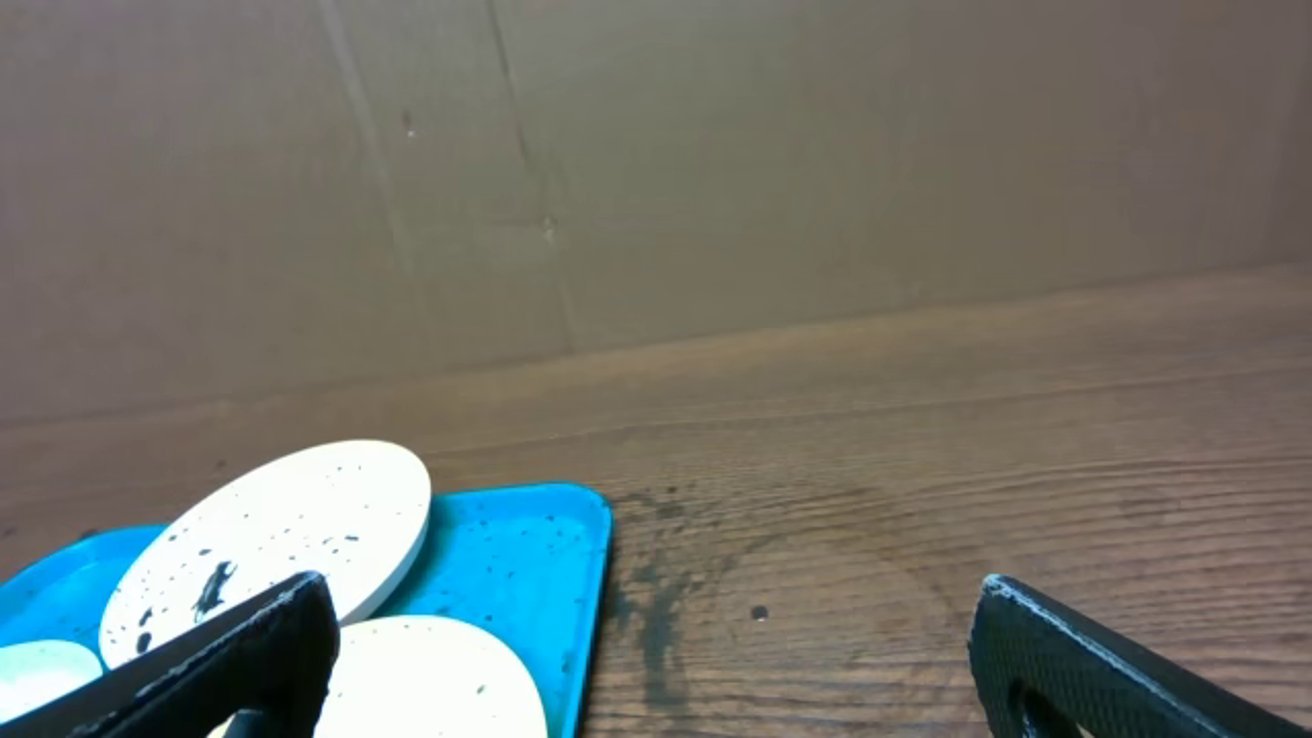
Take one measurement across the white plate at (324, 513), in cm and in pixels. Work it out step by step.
True size ≈ 18.8 cm
Opposite edges: (126, 574), (428, 516)
Apparent size = sqrt((428 - 126)^2 + (574 - 516)^2) = 308 px
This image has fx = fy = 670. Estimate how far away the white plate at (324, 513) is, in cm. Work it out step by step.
Depth = focal length * true size / apparent size = 670 * 18.8 / 308 = 40.9 cm
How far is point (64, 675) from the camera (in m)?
0.344
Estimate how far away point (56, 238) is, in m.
0.660
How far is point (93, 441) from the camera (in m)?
0.678
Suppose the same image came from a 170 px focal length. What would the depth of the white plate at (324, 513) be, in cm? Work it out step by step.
Depth = focal length * true size / apparent size = 170 * 18.8 / 308 = 10.4 cm
